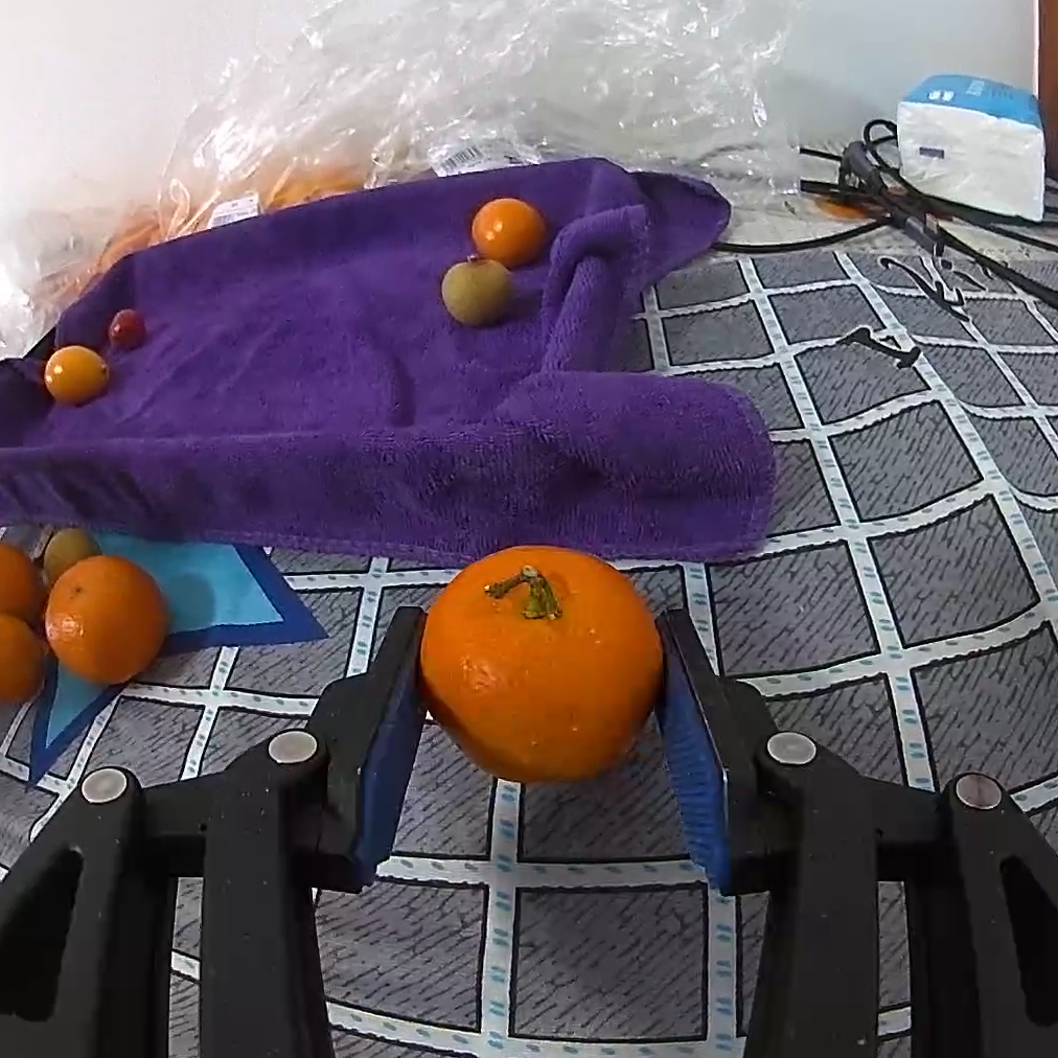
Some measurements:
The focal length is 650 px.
[request] Direction check: does moving the yellow-green fruit seen at (x=479, y=285) to the purple towel seen at (x=305, y=398) mean going left or right in the image?
[reply] left
[request] Is the width of the yellow-green fruit seen at (x=479, y=285) small enough for fingers that open to 2 in? (yes/no)
[reply] Yes.
